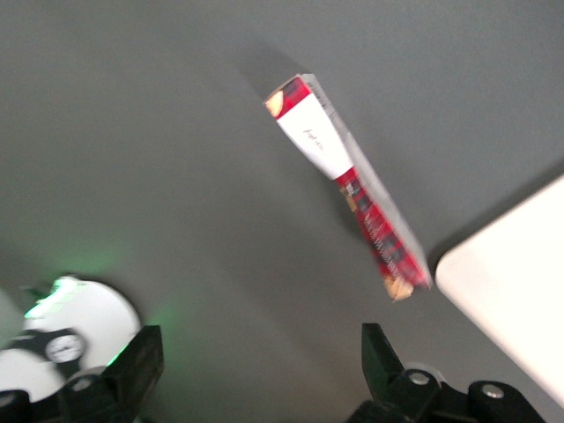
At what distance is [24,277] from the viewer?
24.60 inches

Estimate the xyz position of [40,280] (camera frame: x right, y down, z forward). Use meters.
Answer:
(-0.442, 0.117, 0.616)

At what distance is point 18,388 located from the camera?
43.7 cm

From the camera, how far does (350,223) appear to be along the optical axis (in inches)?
16.40

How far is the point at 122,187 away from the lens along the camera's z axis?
0.482 metres

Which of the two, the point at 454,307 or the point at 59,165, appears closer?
the point at 454,307

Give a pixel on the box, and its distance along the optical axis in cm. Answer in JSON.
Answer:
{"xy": [352, 189], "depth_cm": 32.0}

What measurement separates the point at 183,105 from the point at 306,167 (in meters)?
0.165

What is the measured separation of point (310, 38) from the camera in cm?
34.6

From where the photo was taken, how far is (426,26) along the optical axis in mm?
319

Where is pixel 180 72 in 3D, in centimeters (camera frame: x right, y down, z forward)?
(-12.0, -16.6, 39.3)

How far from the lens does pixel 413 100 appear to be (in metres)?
0.346

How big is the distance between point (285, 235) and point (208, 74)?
0.215m

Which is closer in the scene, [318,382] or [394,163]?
[394,163]

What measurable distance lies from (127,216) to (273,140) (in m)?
0.258

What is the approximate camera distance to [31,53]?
0.429 m

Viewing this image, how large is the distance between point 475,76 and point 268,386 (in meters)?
0.537

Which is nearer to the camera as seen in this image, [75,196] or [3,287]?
[75,196]

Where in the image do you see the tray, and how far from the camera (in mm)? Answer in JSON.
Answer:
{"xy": [511, 292], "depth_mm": 399}
